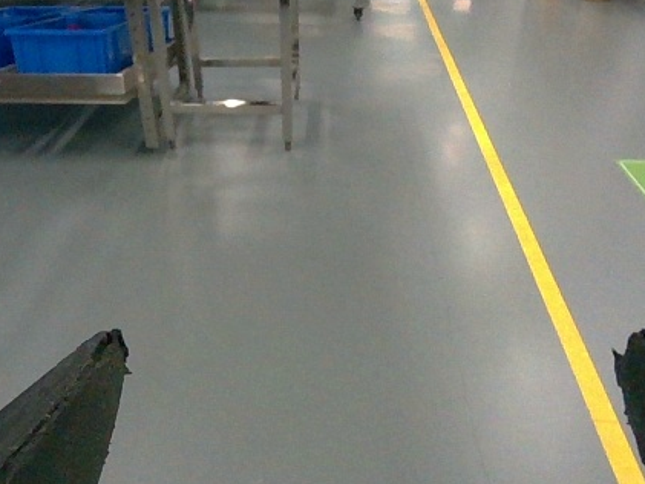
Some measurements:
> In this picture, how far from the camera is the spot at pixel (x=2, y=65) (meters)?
It's 2.24 meters away.
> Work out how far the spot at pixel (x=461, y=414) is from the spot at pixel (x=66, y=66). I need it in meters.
approx 1.70 meters
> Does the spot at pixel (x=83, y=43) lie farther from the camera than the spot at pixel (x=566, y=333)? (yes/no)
yes
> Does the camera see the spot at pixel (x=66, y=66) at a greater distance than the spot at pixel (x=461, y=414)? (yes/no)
yes
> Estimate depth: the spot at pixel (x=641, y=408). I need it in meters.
Estimated at 0.10 meters.
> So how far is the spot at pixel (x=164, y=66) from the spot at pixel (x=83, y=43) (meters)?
Around 0.31 meters, point to point.
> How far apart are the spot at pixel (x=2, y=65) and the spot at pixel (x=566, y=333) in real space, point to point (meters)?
Around 2.13 meters, point to point.
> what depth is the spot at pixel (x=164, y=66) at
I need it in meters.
About 2.25 meters from the camera.
